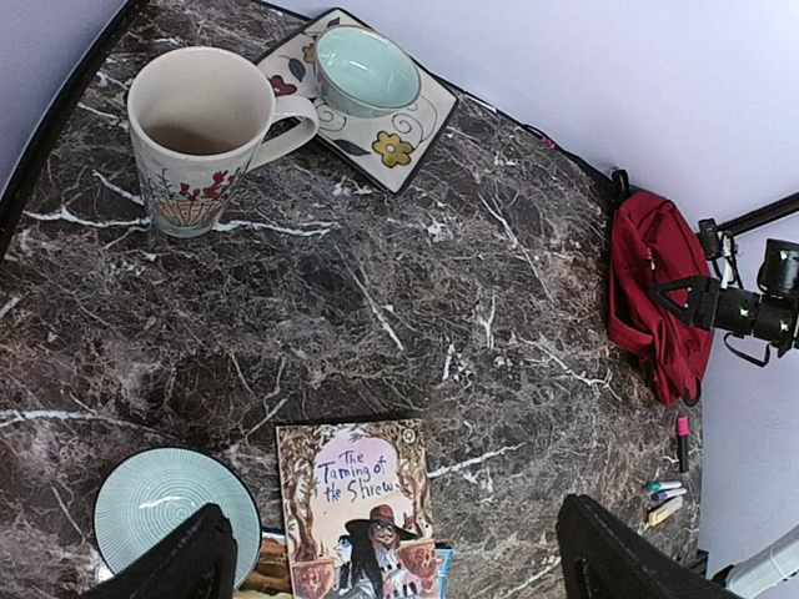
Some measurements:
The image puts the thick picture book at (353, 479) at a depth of 13.1 in.
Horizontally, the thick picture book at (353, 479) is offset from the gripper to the left.
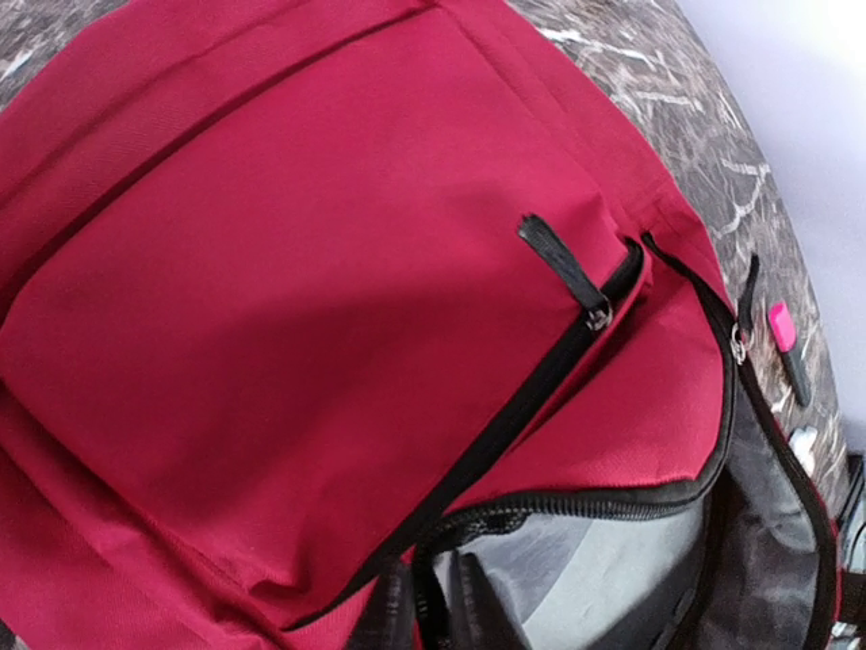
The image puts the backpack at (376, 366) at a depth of 6.1 in.
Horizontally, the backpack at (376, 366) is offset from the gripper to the left.
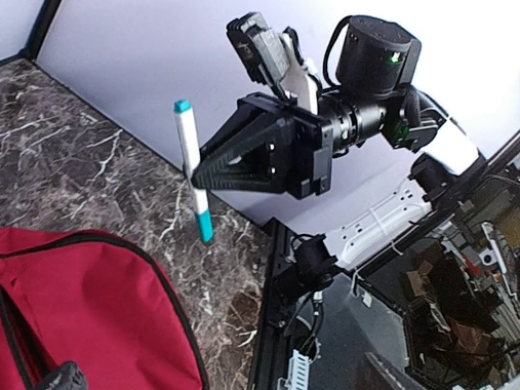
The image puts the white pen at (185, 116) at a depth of 9.5 in.
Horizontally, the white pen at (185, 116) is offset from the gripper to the left.
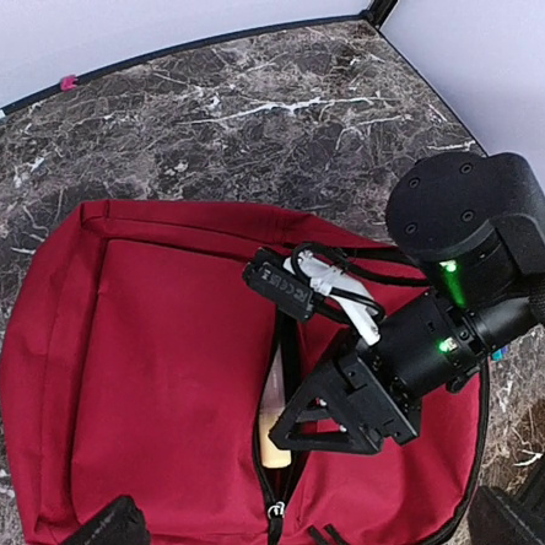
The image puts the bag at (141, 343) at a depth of 11.9 in.
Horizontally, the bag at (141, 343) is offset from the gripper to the left.
